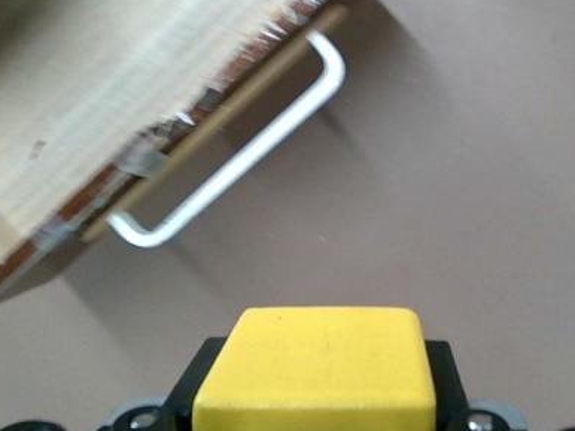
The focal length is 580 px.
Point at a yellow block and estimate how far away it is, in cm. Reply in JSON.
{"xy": [313, 409], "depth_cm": 11.7}
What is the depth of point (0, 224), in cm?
36.8
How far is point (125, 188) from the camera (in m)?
0.316
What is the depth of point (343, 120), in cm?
47.8
